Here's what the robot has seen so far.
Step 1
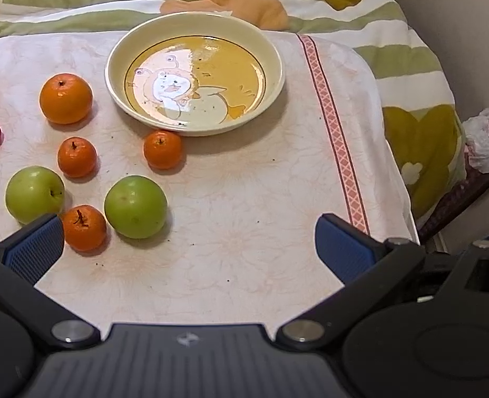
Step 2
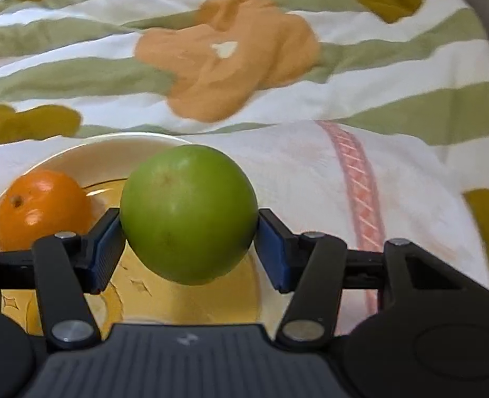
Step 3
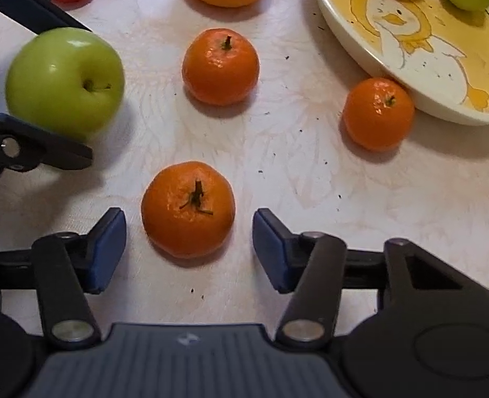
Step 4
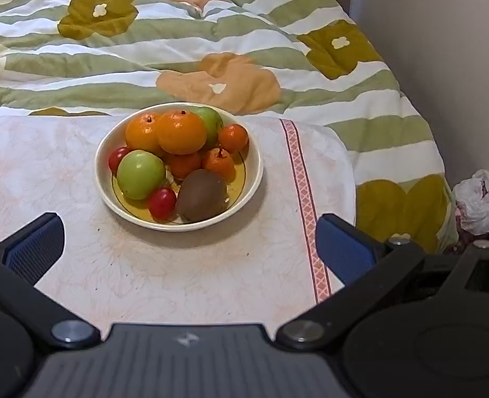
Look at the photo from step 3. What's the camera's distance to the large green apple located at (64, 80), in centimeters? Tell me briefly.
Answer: It's about 13.3cm away.
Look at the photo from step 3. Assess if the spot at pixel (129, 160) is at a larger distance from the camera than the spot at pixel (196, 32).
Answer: no
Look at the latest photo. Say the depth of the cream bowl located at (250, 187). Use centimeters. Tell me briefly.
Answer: Somewhere near 43.8cm.
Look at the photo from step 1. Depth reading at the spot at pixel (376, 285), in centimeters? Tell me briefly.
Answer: Close to 7.8cm.
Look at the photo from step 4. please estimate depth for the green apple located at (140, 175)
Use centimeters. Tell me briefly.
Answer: Around 41.1cm.
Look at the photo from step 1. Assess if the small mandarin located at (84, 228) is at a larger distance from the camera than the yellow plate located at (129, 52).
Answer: no
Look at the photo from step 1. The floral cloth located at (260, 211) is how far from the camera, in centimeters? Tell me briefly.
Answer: Approximately 35.9cm.
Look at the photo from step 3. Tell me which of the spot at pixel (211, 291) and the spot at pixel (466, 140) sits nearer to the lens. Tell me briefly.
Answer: The closer one is the spot at pixel (211, 291).
